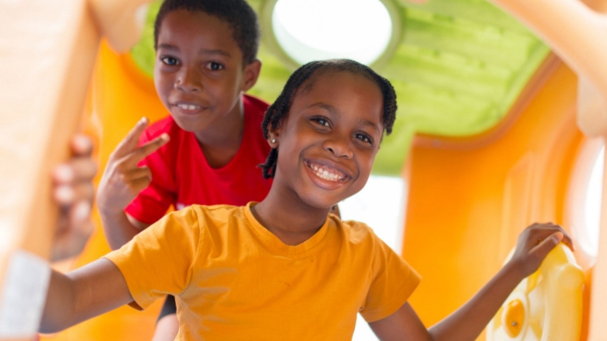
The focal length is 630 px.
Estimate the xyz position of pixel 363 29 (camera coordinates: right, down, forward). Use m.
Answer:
(0.16, -0.37, 1.63)

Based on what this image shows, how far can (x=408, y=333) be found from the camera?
1030mm

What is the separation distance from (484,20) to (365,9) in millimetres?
300

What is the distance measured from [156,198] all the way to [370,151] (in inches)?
22.0

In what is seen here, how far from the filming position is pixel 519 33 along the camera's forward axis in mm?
1482

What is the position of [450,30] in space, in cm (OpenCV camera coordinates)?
(36, -34, 154)

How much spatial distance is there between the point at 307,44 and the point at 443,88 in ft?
1.29

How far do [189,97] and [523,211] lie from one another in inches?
31.6

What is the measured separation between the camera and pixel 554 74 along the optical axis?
1438 mm

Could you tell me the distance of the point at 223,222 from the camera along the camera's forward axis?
2.98 ft

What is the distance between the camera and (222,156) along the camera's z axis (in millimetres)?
1320

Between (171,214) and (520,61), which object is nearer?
(171,214)

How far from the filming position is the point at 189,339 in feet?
2.89

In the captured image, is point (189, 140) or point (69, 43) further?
point (189, 140)

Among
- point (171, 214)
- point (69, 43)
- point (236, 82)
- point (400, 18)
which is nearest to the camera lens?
point (69, 43)

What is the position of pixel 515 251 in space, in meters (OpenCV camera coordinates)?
(0.38, 0.15, 1.12)

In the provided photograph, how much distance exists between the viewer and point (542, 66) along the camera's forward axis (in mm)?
1463

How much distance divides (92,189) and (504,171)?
46.3 inches

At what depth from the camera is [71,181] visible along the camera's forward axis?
627 mm

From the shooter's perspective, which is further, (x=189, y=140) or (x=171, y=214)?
(x=189, y=140)

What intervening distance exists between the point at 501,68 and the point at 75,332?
3.99 feet

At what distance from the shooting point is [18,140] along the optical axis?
1.93ft

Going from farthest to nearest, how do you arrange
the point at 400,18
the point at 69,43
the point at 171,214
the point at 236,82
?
1. the point at 400,18
2. the point at 236,82
3. the point at 171,214
4. the point at 69,43
